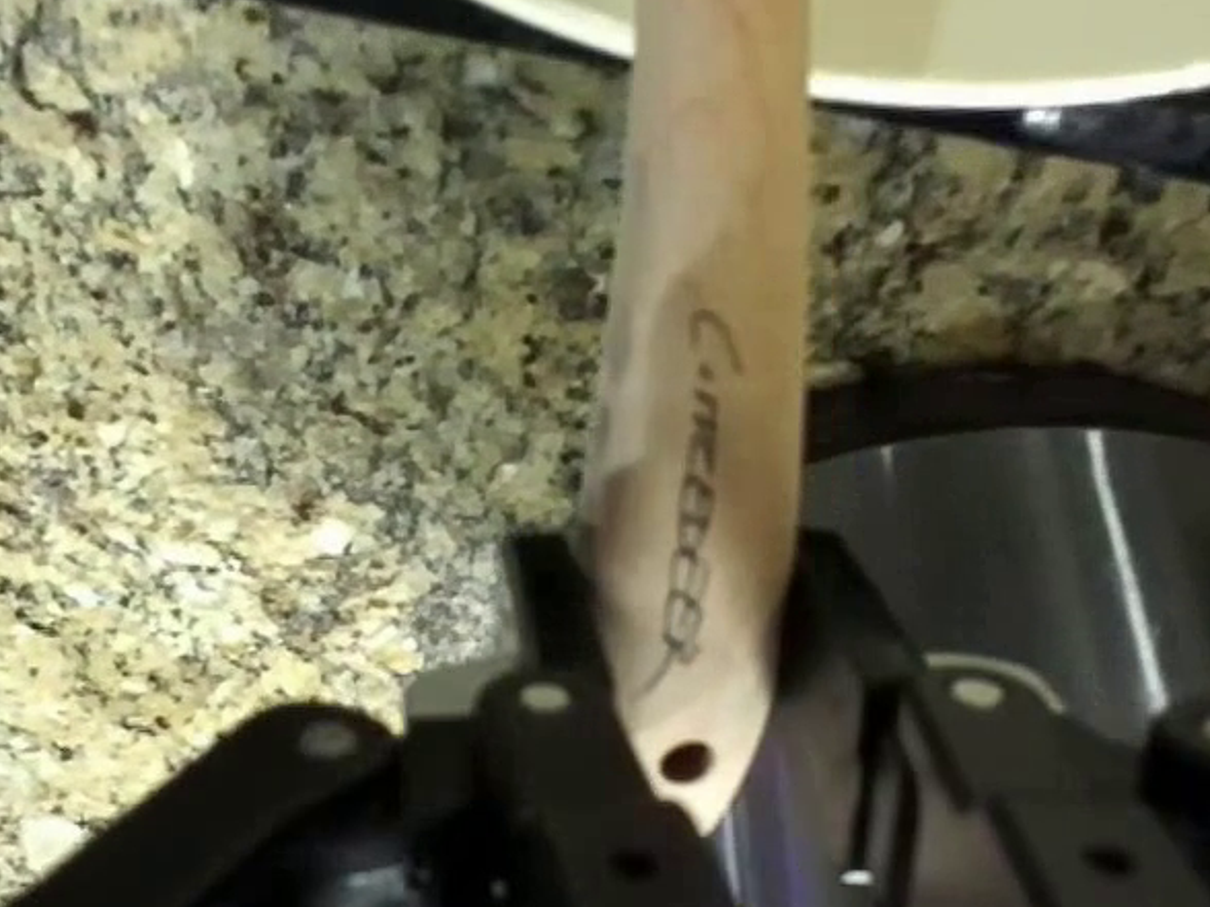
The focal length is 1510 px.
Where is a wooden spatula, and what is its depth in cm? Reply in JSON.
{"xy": [700, 437], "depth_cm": 15.9}
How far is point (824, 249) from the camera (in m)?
0.37
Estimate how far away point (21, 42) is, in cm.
34.8
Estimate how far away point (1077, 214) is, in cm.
35.3
